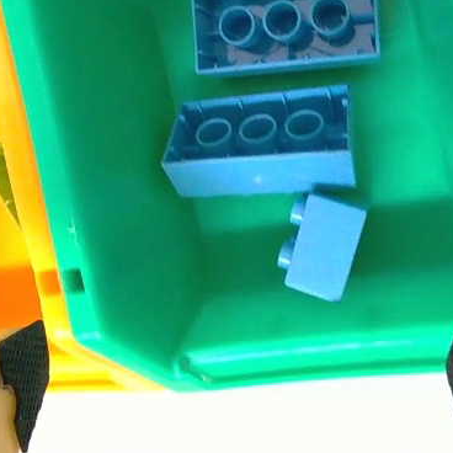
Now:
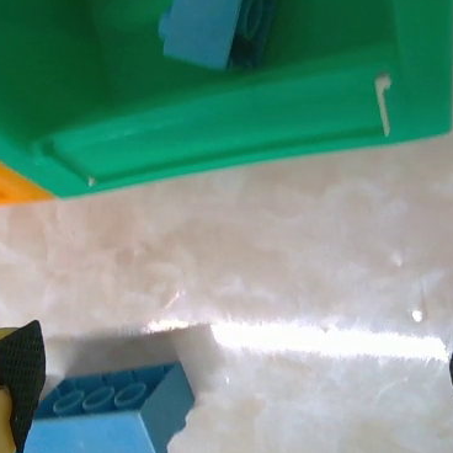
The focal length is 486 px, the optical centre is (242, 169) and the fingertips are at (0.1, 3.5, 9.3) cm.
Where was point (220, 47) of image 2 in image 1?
[337, 285]
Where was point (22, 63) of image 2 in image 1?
[163, 289]
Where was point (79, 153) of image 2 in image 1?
[208, 366]
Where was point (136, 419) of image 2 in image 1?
out of view
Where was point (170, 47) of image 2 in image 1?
[292, 279]
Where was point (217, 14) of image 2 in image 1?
[334, 258]
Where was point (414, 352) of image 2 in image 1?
out of view
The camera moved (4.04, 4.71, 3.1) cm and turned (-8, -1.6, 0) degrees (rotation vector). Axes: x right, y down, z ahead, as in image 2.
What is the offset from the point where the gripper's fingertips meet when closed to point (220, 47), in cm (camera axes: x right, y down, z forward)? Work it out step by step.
Same point in image 1: (337, 285)
Lens distortion: small
Corrected for the turn = (337, 285) rotated by (8, 1.6, 0) degrees = (349, 216)
Disparity in y = 216 - 47 = 169 px
Pixels from centre = 216 - 169 = 47 px
Depth = (focal length · move down - pixels from centre · move ahead) / disparity = (486 · 4.71 - 47 · 3.1) / 169 = (2289.06 - 145.7) / 169 = 2143.36 / 169 = 12.7 cm
Right of the camera = (x - centre x) · depth / focal length = (220 - 242) · 12.7 / 486 = -0.6 cm
Down from the camera = (y - centre y) · depth / focal length = (47 - 169) · 12.7 / 486 = -3.2 cm
Offset = (right, down, depth) - fingertips = (-0.6, -3.2, 12.7) - (0.1, 3.5, 9.3) = (-0.7, -6.7, 3.4) cm
Between the fingers? no
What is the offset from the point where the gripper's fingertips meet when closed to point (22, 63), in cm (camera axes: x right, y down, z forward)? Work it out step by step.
Same point in image 1: (163, 289)
Lens distortion: small
Corrected for the turn = (163, 289) rotated by (8, 1.6, 0) degrees = (179, 219)
Disparity in x = 179 - 22 = 157 px
Pixels from centre = 179 - 242 = -63 px
Depth = (focal length · move right - pixels from centre · move ahead) / disparity = (486 · 4.04 - (-63) · 3.1) / 157 = (1963.44 - (-195.3)) / 157 = 2158.74 / 157 = 13.7 cm
Right of the camera = (x - centre x) · depth / focal length = (22 - 242) · 13.7 / 486 = -6.2 cm
Down from the camera = (y - centre y) · depth / focal length = (63 - 169) · 13.7 / 486 = -3.0 cm
Offset = (right, down, depth) - fingertips = (-6.2, -3.0, 13.7) - (0.1, 3.5, 9.3) = (-6.3, -6.5, 4.4) cm
Between the fingers? no
